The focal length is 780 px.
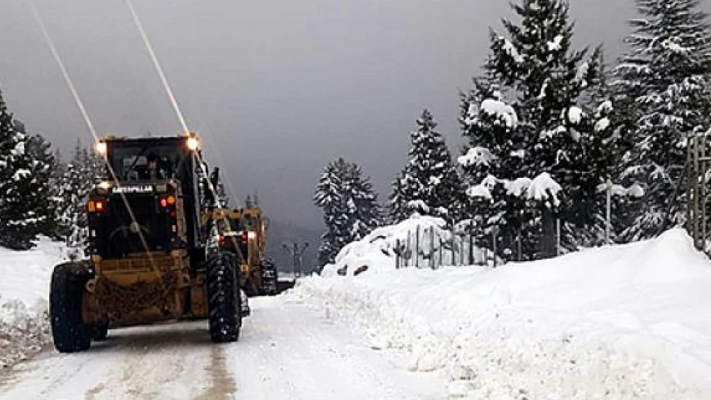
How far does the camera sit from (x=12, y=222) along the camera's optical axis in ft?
117

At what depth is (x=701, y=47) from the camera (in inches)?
1463

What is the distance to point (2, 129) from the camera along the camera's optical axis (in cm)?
3572

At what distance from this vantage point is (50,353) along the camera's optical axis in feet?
41.6

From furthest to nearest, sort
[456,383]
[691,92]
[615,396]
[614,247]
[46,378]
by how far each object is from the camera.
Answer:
1. [691,92]
2. [614,247]
3. [46,378]
4. [456,383]
5. [615,396]

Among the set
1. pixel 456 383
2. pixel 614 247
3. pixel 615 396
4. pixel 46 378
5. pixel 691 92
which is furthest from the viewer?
pixel 691 92

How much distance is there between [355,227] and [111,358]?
68.1 metres

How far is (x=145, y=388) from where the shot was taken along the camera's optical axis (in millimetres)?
9235

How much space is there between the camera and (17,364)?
11.4 meters

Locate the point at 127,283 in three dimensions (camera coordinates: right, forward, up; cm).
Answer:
(-370, 1266, -135)

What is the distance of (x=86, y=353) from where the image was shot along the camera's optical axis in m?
12.5

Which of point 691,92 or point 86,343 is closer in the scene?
point 86,343

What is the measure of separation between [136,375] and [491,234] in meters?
22.2

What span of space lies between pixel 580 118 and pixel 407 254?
9.73m

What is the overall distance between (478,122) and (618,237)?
11665 mm

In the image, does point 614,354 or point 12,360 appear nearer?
point 614,354

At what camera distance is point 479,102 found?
30.3 metres

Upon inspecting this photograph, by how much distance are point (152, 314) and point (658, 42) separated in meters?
31.1

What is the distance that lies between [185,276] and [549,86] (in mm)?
19303

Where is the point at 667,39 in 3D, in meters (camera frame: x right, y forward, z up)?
(14.47, 36.69, 7.45)

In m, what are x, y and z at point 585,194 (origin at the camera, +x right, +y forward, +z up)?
(8.38, 28.63, 0.21)

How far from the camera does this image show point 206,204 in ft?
49.0

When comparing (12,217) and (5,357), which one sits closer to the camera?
(5,357)
